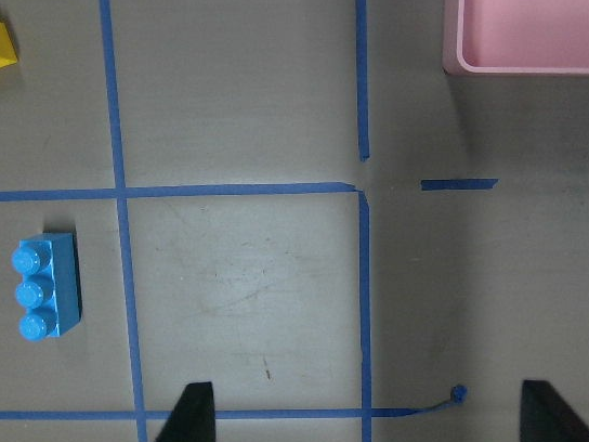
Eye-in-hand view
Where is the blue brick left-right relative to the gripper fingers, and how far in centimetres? 28.3 cm left
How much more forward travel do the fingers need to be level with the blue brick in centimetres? 31.5 cm
